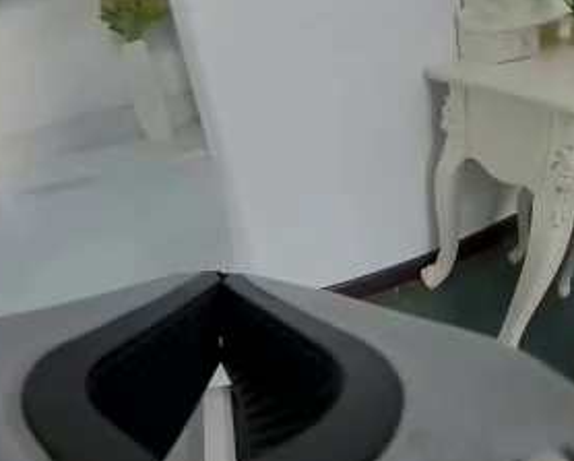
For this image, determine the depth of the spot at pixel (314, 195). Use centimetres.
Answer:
90.3 centimetres
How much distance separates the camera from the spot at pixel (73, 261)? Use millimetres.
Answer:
331 millimetres
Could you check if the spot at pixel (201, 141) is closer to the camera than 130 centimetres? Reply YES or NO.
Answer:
YES
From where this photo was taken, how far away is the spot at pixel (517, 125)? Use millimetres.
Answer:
593 millimetres
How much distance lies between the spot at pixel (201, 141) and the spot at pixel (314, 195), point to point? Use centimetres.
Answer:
43.2 centimetres
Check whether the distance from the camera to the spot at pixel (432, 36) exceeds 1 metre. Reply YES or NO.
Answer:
NO
